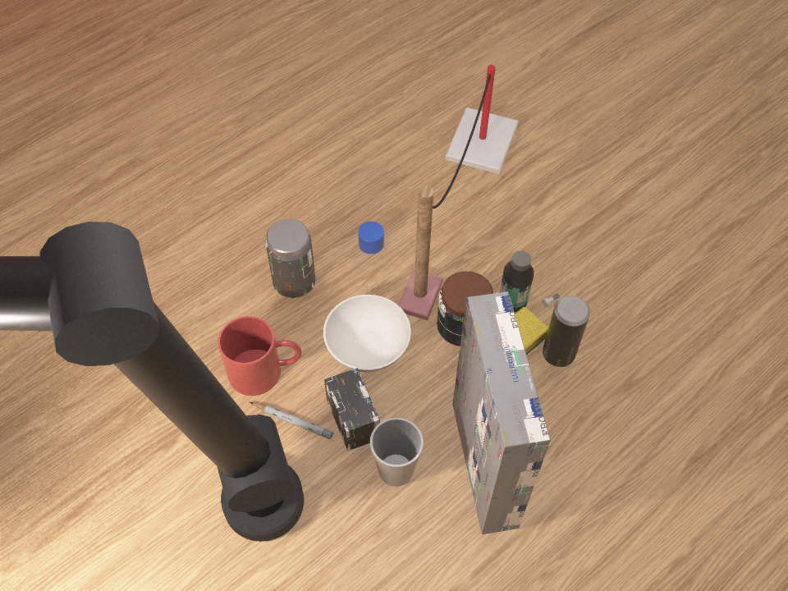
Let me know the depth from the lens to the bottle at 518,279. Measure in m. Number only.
1.4
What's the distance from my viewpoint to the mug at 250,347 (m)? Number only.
1.5
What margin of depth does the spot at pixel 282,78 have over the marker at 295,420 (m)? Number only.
0.4
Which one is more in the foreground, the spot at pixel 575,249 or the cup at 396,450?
cup at 396,450
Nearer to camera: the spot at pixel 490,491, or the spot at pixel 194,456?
spot at pixel 490,491
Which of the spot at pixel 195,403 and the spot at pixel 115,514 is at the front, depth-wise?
spot at pixel 195,403
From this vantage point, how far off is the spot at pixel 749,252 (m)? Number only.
1.6
